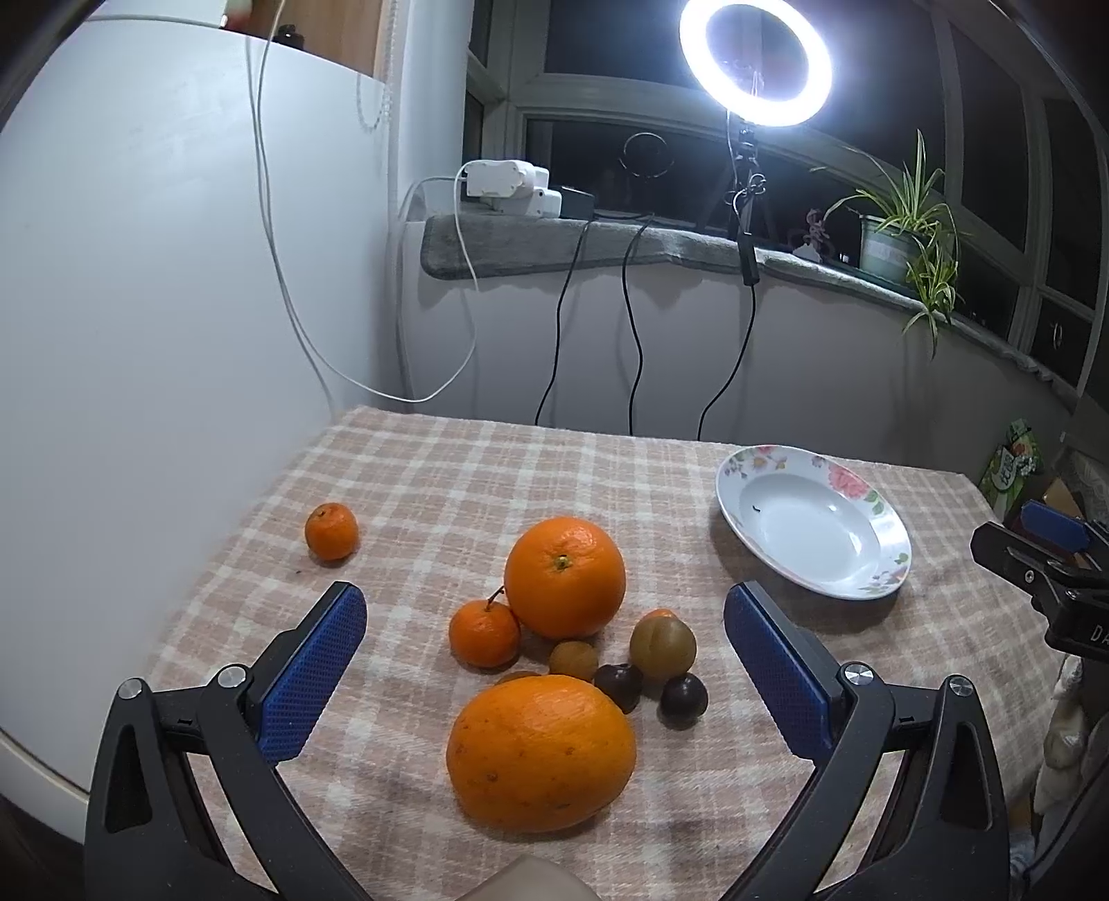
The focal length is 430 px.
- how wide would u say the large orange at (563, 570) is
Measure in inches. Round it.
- Just about 2 inches.
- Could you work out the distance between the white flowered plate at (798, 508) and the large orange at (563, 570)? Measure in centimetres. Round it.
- About 25 centimetres.
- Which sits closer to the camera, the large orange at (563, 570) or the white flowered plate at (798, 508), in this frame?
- The large orange sits closer.
